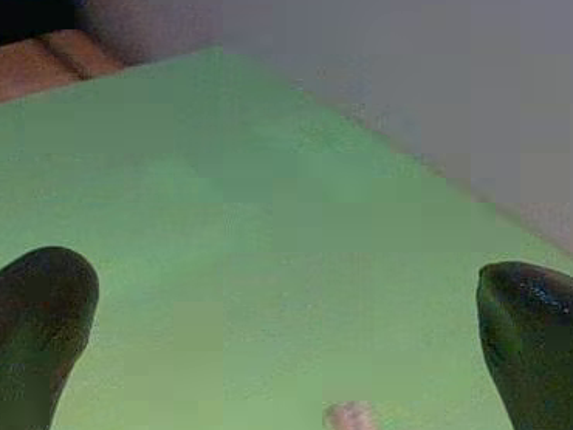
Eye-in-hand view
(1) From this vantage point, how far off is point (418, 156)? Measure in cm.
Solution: 48.4
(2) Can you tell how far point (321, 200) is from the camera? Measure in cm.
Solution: 44.8
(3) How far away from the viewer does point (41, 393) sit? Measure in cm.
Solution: 8.0
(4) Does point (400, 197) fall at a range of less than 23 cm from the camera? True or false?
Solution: false
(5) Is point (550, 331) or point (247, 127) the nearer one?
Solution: point (550, 331)
